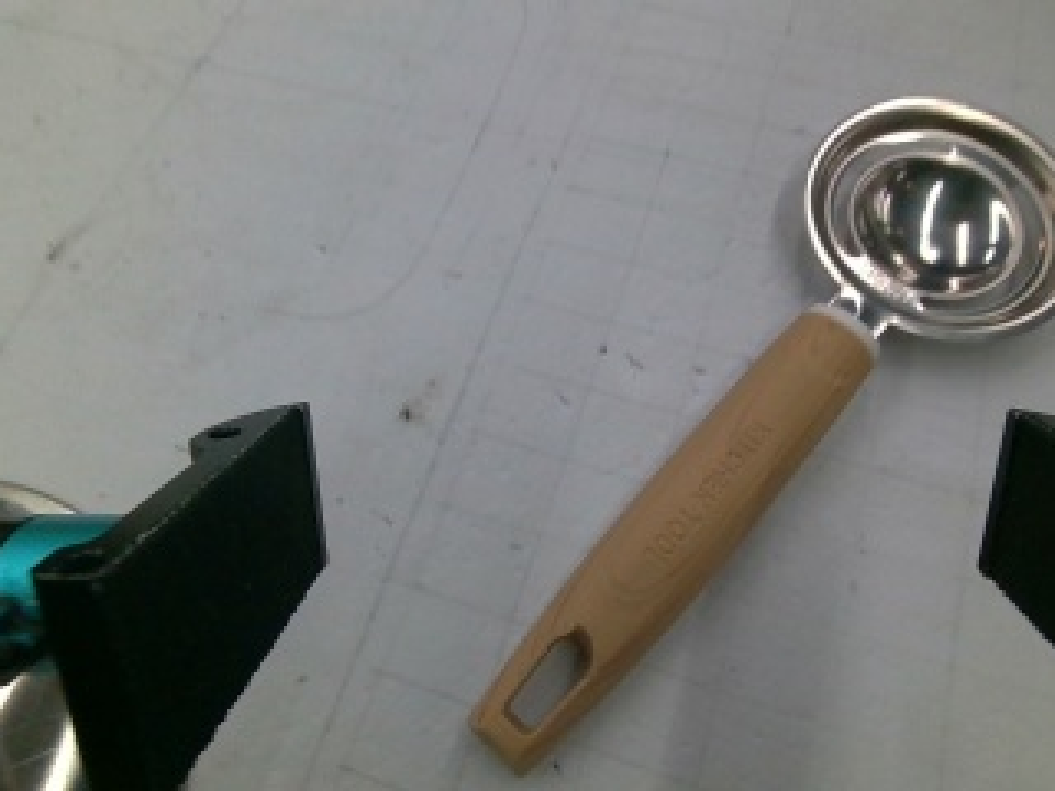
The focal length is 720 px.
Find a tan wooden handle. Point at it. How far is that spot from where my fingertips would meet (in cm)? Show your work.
Where the fingertips would meet: at (641, 443), depth ≈ 11.4 cm
Tan wooden handle: at (740, 496), depth ≈ 15.3 cm
Ahead = object depth - fingertip depth = 15.3 - 11.4 = 3.9 cm
Right of the fingertips ≈ 2.4 cm
Down from the fingertips ≈ 1.4 cm
Straight-line distance = √(ahead² + right² + down²) = √(3.9² + 2.4² + 1.4²) = 4.8 cm
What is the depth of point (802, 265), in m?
0.195
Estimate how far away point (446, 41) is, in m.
0.232
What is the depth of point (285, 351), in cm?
18.9
